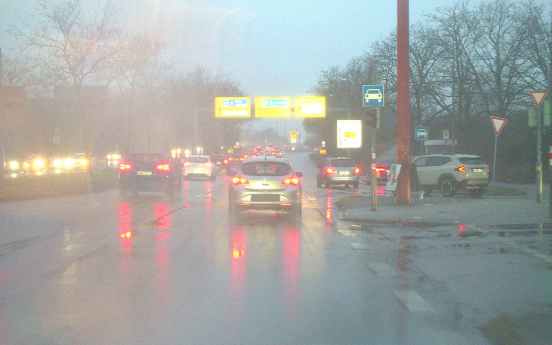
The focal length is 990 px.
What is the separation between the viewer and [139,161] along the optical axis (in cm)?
3232

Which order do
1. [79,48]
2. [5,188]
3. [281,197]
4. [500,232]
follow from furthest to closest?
[79,48] → [500,232] → [5,188] → [281,197]

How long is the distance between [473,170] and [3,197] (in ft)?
55.2

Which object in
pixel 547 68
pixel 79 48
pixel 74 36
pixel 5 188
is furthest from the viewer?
pixel 74 36

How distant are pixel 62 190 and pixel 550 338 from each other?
89.9 feet

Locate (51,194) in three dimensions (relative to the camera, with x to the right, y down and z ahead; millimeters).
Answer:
(-7299, 827, 32305)

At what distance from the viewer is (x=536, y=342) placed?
7853mm

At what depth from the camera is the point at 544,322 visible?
8802 mm

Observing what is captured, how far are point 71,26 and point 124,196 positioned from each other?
96.4 ft

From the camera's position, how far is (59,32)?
193 feet

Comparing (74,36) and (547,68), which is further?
(74,36)

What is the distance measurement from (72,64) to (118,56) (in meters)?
2.77

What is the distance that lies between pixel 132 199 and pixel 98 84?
29.8 meters

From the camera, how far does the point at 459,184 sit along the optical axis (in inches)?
1431

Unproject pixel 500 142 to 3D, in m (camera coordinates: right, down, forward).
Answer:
(9.13, -1.06, 39.74)

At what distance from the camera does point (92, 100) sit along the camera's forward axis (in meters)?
59.8

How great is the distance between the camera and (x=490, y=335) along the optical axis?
8.53 m

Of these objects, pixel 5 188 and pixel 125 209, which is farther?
pixel 5 188

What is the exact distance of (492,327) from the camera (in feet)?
28.8

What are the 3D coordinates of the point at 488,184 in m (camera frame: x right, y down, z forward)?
(7.88, 0.56, 36.21)

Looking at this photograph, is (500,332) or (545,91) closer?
(500,332)

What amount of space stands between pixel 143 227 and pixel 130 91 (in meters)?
41.0

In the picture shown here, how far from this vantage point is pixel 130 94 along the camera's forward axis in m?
70.0
